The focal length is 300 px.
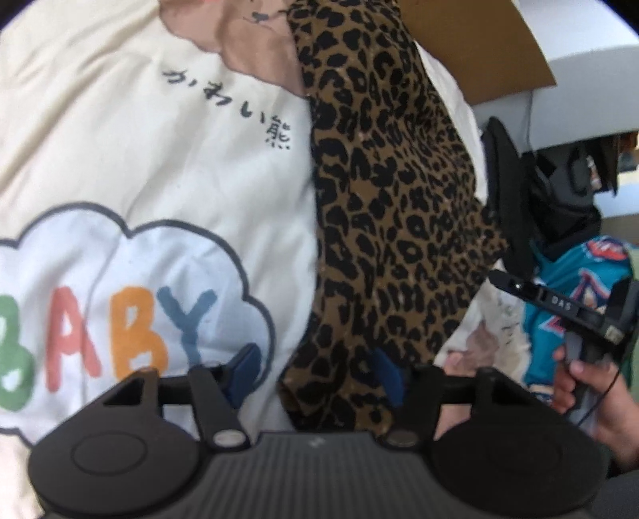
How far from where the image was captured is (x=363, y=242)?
0.189 m

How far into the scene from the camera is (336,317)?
165mm

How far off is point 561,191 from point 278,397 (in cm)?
95.1

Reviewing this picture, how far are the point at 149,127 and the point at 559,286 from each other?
675mm

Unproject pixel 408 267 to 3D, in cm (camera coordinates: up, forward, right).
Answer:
(0.7, 22.5, 7.1)

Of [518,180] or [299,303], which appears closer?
[299,303]

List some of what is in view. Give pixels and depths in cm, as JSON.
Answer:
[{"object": "teal printed garment", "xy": [546, 345], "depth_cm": 44.0}, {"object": "cloud print reading BABY", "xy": [120, 315], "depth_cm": 10.3}]

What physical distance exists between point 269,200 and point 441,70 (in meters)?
0.416

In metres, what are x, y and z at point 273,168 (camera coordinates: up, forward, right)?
(0.063, 0.162, -0.026)

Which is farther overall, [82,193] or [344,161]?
[344,161]

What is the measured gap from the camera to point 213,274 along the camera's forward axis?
0.134m

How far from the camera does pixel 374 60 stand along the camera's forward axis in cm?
18.1

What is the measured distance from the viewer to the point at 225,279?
0.452 ft

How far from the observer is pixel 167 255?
12.0cm

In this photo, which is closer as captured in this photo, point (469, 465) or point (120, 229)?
point (469, 465)

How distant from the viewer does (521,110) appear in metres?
0.424

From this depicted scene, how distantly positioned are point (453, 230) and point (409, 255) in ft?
0.270

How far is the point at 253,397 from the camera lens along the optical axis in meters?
0.138
